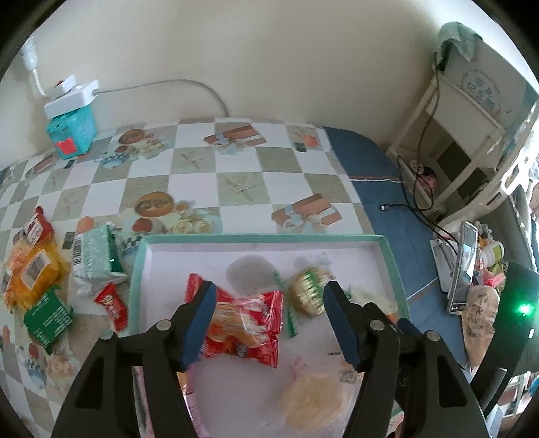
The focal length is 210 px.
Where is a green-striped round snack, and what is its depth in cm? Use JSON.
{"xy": [308, 291], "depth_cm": 19.3}
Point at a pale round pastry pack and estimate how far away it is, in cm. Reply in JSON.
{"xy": [313, 398], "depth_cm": 11.9}
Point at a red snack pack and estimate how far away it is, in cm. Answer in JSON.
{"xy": [243, 323], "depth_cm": 14.7}
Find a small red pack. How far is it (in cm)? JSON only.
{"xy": [113, 305], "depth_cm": 14.7}
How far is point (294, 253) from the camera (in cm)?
23.5
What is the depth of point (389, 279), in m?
0.23
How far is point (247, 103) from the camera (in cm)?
34.1
